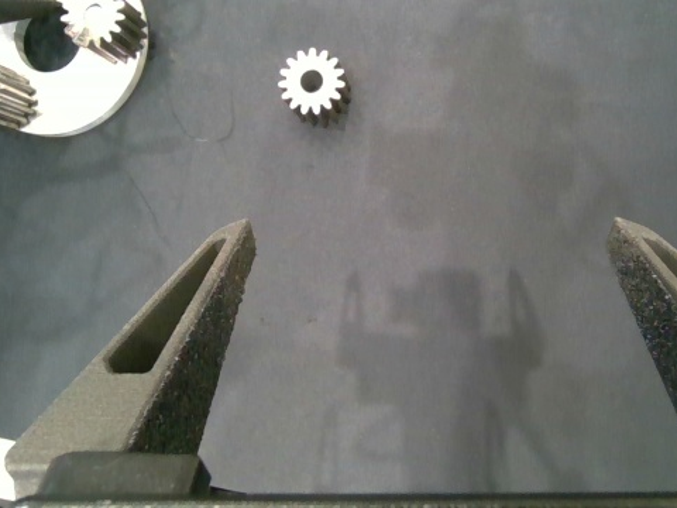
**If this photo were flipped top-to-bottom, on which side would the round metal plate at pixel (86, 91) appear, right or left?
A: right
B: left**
B

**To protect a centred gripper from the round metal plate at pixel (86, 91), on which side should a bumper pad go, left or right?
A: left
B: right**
A

